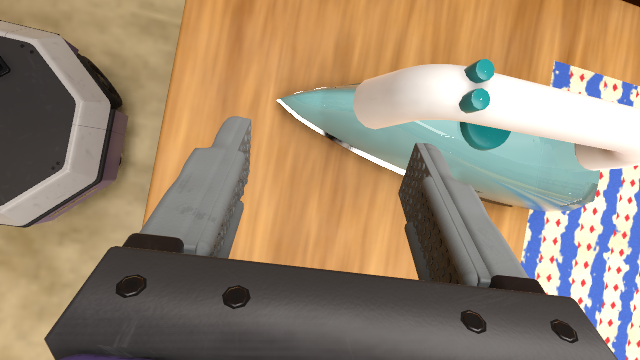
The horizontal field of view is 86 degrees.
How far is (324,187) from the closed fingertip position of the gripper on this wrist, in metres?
0.16

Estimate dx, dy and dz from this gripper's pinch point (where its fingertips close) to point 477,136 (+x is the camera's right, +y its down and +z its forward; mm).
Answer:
(112, -22, 101)

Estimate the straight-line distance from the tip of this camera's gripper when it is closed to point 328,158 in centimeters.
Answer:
16.3

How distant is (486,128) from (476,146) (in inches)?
0.58

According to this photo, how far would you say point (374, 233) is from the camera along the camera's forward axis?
1.072 feet

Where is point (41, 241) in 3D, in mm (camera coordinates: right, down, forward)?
(-844, 186, 1039)

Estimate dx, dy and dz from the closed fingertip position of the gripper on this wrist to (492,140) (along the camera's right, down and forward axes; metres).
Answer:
(0.125, -0.020, 0.104)

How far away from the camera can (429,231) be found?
120 millimetres

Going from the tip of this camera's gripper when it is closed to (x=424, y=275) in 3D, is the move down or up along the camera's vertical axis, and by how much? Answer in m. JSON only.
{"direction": "down", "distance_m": 0.042}

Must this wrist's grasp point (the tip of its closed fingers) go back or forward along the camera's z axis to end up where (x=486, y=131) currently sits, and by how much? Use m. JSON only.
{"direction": "forward", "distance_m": 0.102}

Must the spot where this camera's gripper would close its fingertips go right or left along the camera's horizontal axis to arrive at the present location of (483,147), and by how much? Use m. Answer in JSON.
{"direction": "right", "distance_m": 0.118}

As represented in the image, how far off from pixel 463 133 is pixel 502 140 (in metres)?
0.03

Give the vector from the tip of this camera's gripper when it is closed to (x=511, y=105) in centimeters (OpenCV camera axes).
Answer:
(10.4, -3.2, 4.0)

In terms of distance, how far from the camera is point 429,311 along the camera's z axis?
0.208 feet

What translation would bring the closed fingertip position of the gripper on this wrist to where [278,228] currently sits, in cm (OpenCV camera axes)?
(-4.1, 5.3, 15.5)

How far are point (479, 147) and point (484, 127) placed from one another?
1.5 cm

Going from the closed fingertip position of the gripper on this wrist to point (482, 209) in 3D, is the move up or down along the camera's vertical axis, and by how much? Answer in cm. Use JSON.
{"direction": "down", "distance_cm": 1.9}

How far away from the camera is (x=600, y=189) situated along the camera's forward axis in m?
0.38

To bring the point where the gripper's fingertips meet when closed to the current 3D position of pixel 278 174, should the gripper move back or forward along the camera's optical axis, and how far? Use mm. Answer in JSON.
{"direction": "forward", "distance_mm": 154}

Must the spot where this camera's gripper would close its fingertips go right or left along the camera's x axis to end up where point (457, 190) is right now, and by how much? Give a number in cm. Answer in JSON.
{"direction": "right", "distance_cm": 4.3}
